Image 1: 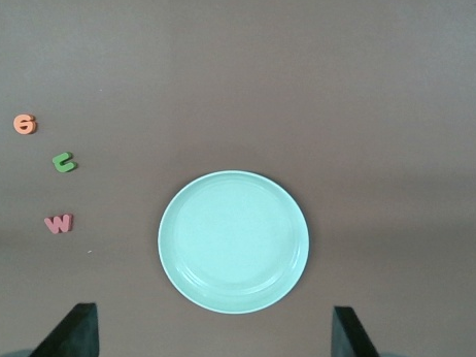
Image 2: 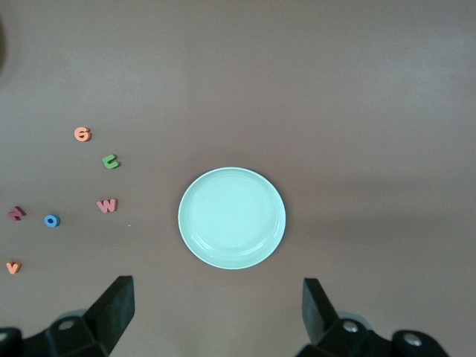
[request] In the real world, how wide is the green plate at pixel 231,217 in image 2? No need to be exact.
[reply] 200 millimetres.
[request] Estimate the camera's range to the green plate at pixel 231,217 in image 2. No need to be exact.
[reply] 549 millimetres.
